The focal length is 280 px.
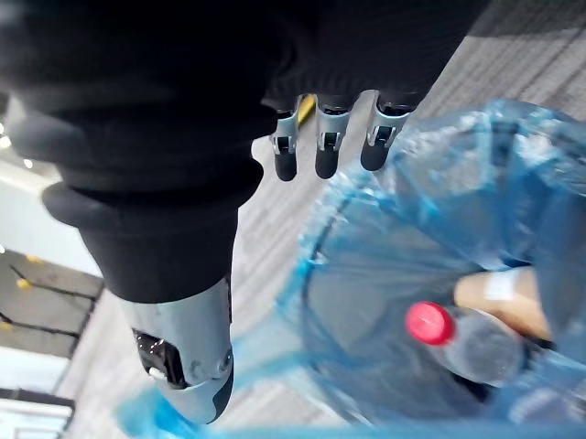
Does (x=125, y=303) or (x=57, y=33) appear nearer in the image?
(x=57, y=33)

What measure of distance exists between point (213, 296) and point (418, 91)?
0.088 m

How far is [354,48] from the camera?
0.069m

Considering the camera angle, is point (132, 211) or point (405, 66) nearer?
point (132, 211)

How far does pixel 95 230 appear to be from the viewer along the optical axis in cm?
5.7

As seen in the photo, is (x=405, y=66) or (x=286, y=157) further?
(x=286, y=157)

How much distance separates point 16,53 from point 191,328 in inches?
2.56

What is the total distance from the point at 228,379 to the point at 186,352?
0.023 meters

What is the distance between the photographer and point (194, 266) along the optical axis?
67 mm

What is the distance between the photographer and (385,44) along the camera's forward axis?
0.069m

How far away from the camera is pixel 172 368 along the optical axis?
0.253ft

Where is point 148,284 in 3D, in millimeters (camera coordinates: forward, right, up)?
(65, -32, -13)

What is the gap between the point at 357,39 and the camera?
0.067m

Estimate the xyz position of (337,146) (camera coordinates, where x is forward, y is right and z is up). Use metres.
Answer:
(0.185, 0.035, 0.055)

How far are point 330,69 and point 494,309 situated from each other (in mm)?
276

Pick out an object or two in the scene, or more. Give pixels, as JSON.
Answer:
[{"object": "red cap", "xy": [429, 322]}]

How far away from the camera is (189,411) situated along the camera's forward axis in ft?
0.286

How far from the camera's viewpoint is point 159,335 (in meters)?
0.072
